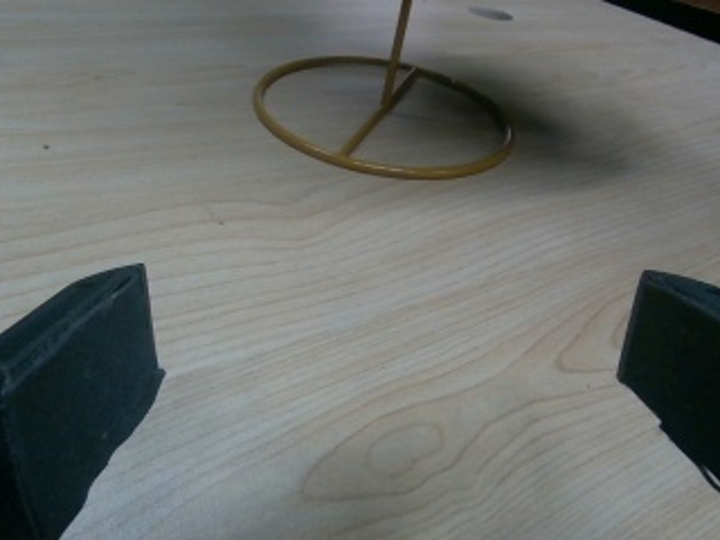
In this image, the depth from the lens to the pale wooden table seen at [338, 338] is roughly 0.17 meters.
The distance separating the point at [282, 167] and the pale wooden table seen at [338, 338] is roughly 0.11 meters.
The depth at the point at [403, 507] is 0.13 meters.
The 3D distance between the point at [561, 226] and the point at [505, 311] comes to 0.08 meters.
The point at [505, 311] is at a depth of 0.19 meters.
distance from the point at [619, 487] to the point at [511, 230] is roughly 0.12 meters
